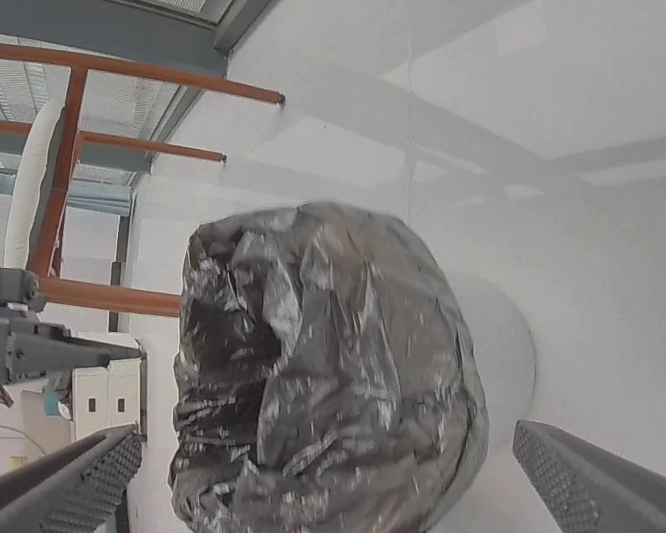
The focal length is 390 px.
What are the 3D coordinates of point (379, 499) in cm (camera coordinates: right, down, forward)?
(2.0, 9.9, 15.4)

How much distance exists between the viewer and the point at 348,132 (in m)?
0.537

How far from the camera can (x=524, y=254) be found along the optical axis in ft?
1.058

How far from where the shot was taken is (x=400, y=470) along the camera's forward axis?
0.506 feet

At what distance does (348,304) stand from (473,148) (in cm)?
27.0

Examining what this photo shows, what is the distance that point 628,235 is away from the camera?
9.73 inches

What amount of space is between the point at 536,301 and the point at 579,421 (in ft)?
0.341

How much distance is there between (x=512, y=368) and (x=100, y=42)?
1185mm

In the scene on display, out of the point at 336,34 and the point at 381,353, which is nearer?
the point at 381,353

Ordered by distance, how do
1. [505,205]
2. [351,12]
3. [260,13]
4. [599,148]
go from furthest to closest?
[260,13] → [351,12] → [505,205] → [599,148]

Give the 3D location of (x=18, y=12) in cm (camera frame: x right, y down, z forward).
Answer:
(-84.6, -66.5, 74.8)

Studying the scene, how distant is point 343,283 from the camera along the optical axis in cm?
16.8

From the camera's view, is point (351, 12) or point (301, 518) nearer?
point (301, 518)

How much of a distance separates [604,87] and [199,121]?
4.214 feet

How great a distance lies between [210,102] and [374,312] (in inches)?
48.15

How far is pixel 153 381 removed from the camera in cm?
169.1

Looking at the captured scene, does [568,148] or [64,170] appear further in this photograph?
[64,170]

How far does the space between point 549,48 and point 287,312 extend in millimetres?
316

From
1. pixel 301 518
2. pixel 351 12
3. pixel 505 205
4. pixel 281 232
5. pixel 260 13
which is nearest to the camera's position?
pixel 301 518

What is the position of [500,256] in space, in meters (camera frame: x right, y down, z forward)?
(0.151, -0.008, 0.342)

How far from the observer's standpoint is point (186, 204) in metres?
1.312

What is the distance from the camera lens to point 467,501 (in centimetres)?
35.0

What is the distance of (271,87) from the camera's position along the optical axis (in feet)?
2.552
